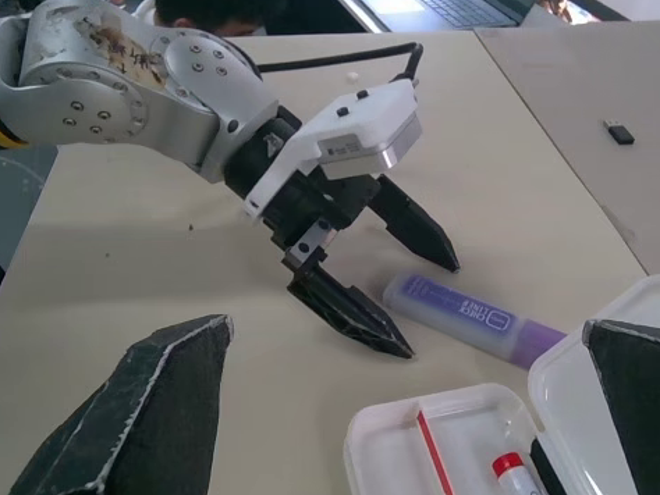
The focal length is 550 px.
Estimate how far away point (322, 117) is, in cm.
26.2
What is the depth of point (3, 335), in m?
0.285
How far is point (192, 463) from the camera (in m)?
0.080
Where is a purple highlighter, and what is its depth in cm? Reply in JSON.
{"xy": [478, 323], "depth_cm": 29.7}
